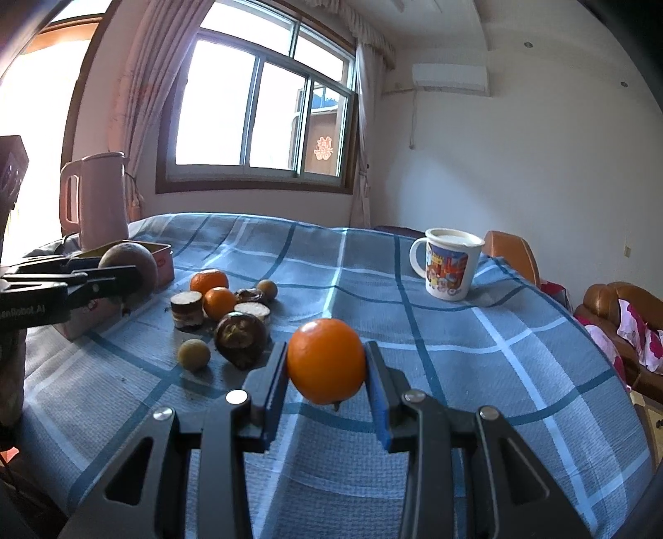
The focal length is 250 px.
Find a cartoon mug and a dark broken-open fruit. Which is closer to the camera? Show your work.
Cartoon mug: pixel (449, 265), depth ≈ 33.4 cm
Dark broken-open fruit: pixel (241, 339), depth ≈ 17.8 cm
Depths: 17.8 < 33.4
Closer to the camera: dark broken-open fruit
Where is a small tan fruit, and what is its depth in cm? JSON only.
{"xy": [194, 354], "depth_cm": 16.7}
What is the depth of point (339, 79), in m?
1.944
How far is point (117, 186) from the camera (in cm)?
39.7
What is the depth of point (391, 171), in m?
2.434
